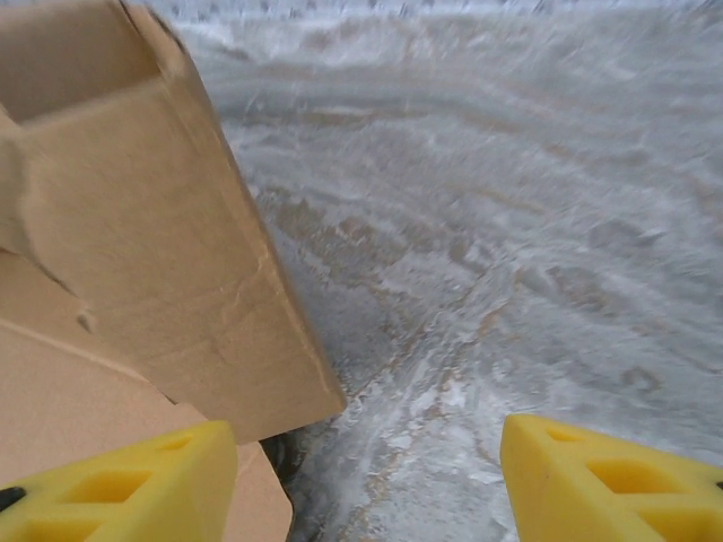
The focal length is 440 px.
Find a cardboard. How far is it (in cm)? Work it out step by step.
Location: (127, 202)
Edges: (43, 270), (242, 180)
Apparent size = √((242 − 43)² + (270 − 180)²) = 218 px
Actual size ≈ 5.2 cm
Depth = focal length × actual size ÷ apparent size = 440 × 5.2 ÷ 218 = 10.5 cm
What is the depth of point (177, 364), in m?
0.141
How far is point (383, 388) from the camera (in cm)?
23.6
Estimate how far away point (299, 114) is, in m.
0.348
